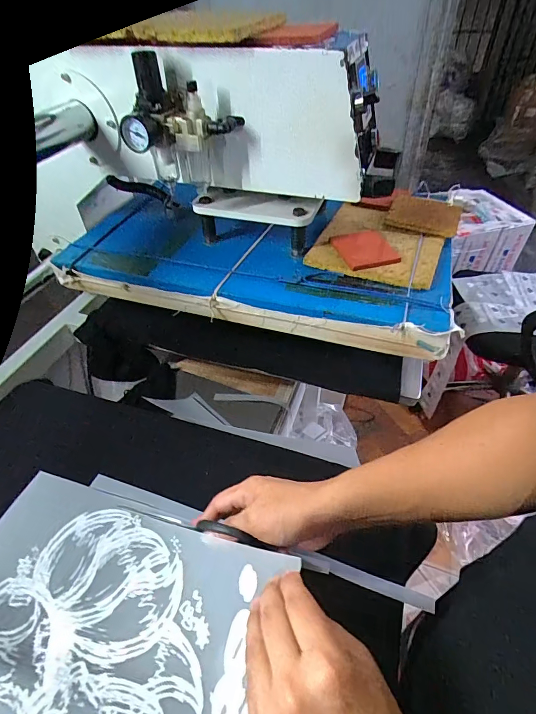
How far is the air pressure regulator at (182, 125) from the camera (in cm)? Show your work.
Endpoints: (134, 51), (238, 130)
True span ≈ 16.2 cm
Apparent span = √((238 - 134)² + (130 - 51)²) = 131 px
Focal length ≈ 380 px
Depth = focal length × true span / apparent span = 380 × 16.2 / 131 = 47.0 cm
